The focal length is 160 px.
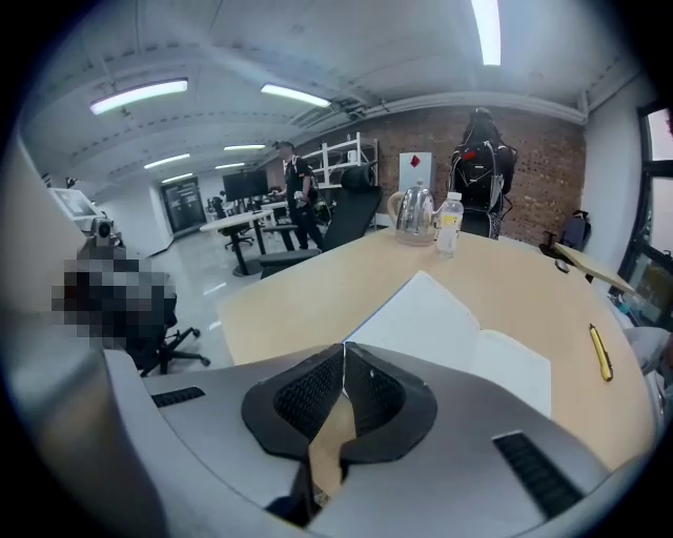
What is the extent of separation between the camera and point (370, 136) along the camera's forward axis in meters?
2.871

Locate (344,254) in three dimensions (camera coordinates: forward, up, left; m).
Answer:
(0.500, 0.046, -0.006)

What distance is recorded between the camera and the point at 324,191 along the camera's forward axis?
3600 millimetres

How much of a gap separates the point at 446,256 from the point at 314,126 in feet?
15.461

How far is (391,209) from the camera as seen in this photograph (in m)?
0.608

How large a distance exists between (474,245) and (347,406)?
0.693m

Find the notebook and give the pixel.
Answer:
(452, 329)

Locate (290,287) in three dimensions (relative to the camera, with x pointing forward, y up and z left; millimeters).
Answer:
(358, -42, 120)

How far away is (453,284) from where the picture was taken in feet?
1.060

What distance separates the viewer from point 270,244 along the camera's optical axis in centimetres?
317.2

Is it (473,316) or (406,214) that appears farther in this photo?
(406,214)

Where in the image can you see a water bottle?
[450,225]

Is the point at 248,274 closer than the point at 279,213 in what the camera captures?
Yes

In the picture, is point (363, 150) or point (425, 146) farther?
point (363, 150)

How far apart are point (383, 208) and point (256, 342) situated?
3.583m

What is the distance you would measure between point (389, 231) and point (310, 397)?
71.7cm

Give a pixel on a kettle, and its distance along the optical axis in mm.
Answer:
(414, 215), 516 mm

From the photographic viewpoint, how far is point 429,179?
2.091 metres

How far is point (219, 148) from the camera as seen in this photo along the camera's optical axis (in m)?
3.390

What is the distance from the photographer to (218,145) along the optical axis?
3.213 meters
